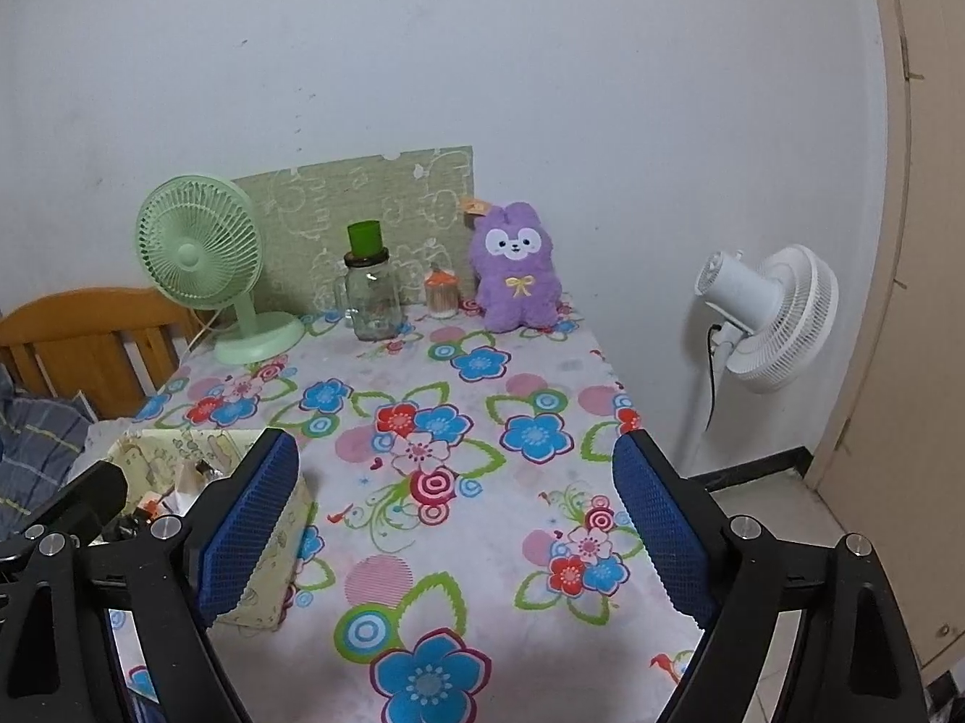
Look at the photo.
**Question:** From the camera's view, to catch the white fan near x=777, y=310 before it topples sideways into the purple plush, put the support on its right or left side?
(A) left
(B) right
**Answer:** A

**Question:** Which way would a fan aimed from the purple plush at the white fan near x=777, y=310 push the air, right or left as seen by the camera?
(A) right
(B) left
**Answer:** A

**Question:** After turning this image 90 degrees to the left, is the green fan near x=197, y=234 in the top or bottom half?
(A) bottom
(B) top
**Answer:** A

